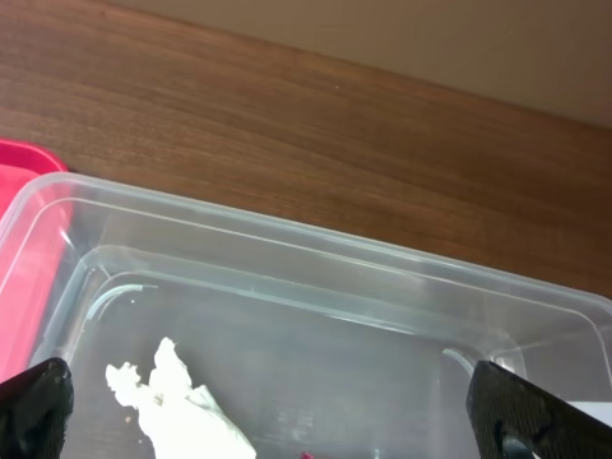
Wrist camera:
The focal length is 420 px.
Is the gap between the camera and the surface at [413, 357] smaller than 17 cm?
no
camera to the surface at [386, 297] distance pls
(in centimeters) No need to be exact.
25
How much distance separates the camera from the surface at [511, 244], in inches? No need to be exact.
15
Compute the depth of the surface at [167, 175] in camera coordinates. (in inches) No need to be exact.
12
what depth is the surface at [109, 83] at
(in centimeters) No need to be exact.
33
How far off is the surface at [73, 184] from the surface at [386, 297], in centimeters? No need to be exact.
18
